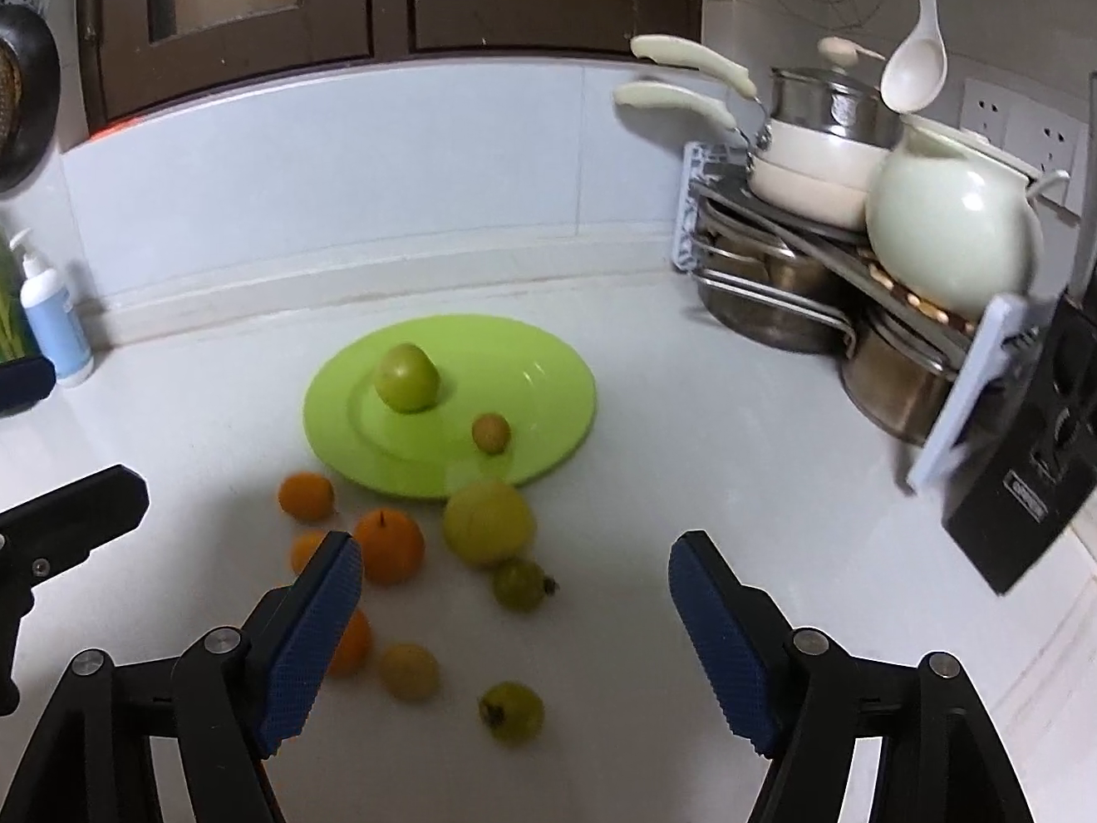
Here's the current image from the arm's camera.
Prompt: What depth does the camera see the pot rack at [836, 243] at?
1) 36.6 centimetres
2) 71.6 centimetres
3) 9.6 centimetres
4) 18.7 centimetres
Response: 1)

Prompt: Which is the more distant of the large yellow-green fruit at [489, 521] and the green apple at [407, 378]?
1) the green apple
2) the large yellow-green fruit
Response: 1)

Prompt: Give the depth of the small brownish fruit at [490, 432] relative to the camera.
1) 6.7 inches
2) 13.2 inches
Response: 2)

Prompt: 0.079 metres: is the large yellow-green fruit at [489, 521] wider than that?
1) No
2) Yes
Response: 1)

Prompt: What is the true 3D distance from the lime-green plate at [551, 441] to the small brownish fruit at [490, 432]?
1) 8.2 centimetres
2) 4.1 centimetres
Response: 2)

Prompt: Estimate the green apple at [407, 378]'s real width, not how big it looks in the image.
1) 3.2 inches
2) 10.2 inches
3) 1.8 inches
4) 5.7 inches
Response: 3)

